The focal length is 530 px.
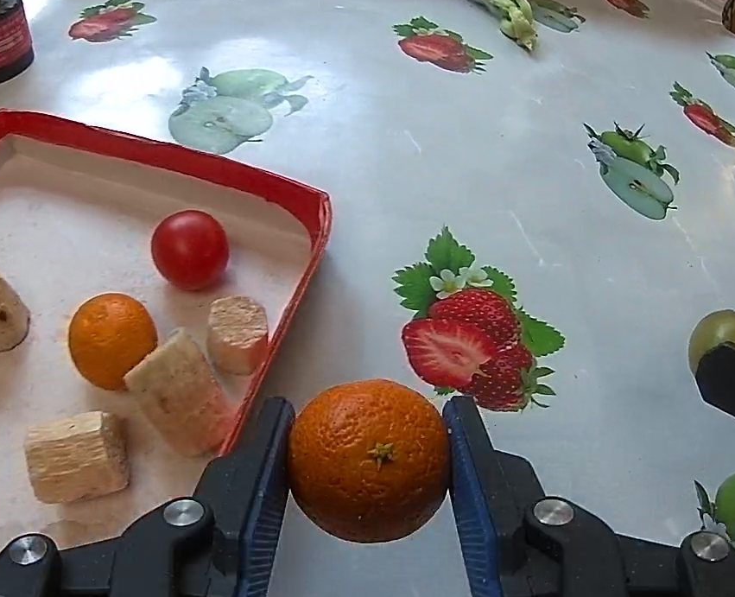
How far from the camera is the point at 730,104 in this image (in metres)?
0.443

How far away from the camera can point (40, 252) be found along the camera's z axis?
214 mm

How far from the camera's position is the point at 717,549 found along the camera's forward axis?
6.4cm

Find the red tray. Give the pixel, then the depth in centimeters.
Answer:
[256,181], 22.7 centimeters

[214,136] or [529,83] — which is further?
[529,83]

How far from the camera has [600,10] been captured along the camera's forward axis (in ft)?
1.687

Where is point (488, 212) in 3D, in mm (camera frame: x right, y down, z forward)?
(64, -45, 274)

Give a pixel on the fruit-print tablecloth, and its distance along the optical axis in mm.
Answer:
(480, 157), 302 mm

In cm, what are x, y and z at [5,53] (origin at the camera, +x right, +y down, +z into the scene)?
(-25.6, -16.9, 28.3)

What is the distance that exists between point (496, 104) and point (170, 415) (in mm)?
292

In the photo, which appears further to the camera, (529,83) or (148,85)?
(529,83)

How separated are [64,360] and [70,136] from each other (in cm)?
12.2

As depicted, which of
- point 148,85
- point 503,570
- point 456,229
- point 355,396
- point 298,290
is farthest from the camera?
point 148,85

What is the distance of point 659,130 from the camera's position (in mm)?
367

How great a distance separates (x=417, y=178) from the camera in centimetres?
28.1

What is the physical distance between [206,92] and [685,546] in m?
0.328

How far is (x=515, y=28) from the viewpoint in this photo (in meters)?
0.400

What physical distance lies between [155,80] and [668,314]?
33.9cm

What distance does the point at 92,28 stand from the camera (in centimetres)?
34.6
